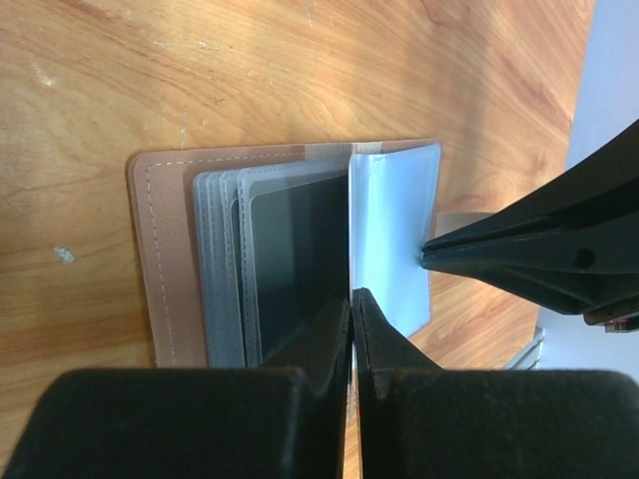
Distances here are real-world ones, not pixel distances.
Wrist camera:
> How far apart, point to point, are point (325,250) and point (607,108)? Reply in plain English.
A straight line from point (325,250) to point (607,108) would be 488 millimeters long.
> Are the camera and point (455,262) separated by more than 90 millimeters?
Yes.
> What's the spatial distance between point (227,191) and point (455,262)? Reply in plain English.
The distance from point (227,191) to point (455,262) is 118 millimeters.
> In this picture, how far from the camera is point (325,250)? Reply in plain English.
The distance between the camera and point (325,250) comes out to 164 millimeters.
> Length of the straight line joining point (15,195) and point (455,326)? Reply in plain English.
As the crow flies, point (15,195) to point (455,326) is 265 millimeters.
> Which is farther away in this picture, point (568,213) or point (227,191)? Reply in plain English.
Of point (568,213) and point (227,191), the more distant from the viewpoint is point (568,213).
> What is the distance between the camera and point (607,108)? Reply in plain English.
The distance between the lens and point (607,108) is 479 millimeters.
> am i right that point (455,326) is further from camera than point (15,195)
Yes.
